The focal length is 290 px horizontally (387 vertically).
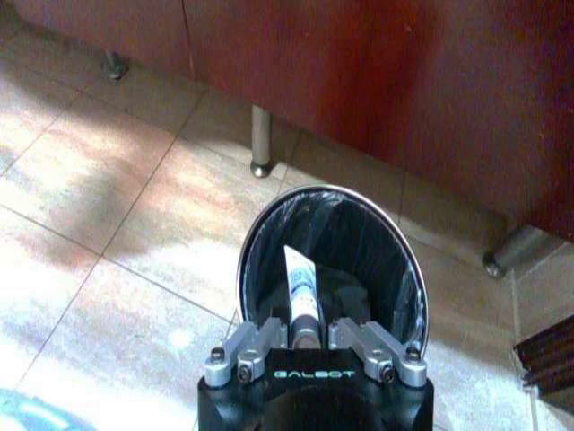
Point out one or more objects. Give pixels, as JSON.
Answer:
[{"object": "white tube", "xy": [300, 296]}, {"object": "black trash bin", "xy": [395, 269]}]

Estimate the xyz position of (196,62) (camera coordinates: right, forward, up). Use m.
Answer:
(-0.177, 0.562, 0.231)

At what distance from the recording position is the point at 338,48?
0.454m

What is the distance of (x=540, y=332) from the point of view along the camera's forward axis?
1.858 feet

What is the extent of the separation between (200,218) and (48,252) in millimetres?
309

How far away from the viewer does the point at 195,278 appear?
0.613m

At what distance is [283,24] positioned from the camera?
462mm

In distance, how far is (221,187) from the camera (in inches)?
28.33

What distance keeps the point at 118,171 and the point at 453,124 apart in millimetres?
722

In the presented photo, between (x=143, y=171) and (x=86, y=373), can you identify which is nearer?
(x=86, y=373)

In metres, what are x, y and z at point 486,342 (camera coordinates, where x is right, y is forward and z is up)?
(0.427, 0.624, -0.195)

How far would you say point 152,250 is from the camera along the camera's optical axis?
0.631 m

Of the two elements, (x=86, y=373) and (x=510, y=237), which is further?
(x=510, y=237)

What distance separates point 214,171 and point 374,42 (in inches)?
17.82

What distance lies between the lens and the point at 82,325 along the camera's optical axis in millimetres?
550

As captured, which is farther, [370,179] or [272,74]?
[370,179]

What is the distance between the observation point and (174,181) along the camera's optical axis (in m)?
0.712

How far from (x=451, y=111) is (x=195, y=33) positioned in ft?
1.463
